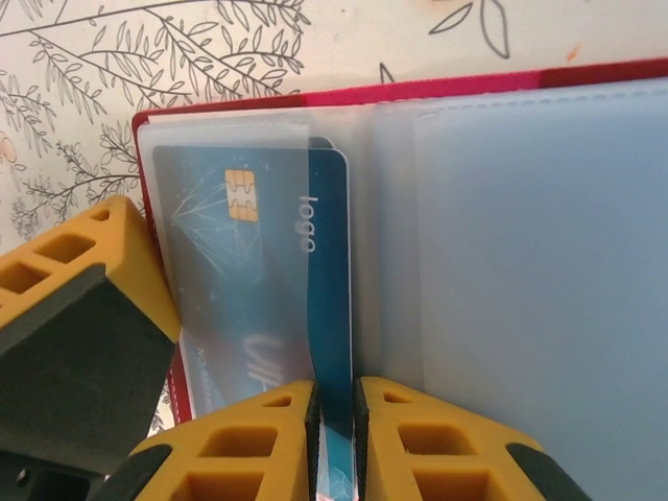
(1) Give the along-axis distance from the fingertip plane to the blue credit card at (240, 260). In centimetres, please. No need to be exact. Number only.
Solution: 2
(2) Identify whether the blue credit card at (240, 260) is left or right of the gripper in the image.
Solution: left
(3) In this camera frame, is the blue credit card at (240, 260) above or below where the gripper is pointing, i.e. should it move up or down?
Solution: up
